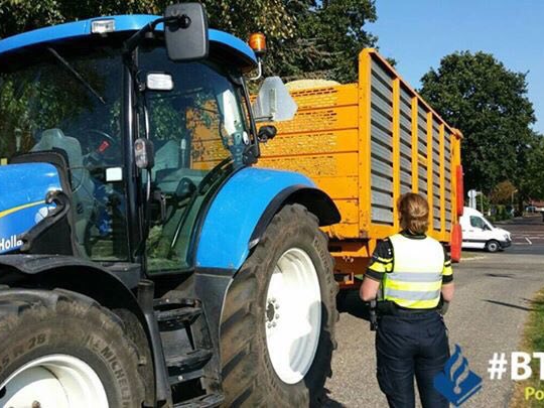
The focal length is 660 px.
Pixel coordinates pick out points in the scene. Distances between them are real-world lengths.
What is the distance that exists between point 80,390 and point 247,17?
23.4 ft

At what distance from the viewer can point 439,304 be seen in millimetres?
3810

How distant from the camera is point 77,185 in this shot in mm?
3517

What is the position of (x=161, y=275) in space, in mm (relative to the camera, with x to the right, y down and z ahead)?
(-613, 397, 3680)

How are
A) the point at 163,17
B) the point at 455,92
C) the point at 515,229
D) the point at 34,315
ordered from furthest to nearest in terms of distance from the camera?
the point at 515,229 → the point at 455,92 → the point at 163,17 → the point at 34,315

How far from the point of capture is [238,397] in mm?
3674

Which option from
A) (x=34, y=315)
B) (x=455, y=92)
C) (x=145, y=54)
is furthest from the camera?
(x=455, y=92)

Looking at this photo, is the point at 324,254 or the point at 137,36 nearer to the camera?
the point at 137,36

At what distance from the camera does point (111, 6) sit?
7900 mm

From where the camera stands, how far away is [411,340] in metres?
3.63

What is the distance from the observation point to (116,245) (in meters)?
3.53

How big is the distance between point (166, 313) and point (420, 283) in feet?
4.59

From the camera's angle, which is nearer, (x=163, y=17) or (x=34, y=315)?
(x=34, y=315)

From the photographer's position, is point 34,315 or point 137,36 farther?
point 137,36

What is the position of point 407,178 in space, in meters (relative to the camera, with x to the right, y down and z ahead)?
(1.61, -0.30, 7.85)

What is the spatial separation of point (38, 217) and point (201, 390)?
4.12 ft

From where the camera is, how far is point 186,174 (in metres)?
4.07

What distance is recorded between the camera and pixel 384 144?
7.02 meters

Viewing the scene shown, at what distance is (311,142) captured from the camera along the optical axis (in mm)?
6792

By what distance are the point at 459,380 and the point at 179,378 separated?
224cm

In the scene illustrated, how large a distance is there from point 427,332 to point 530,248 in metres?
28.6

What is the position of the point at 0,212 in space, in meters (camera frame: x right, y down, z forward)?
(-1.28, 0.04, 3.13)

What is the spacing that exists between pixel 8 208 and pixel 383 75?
4.80 meters
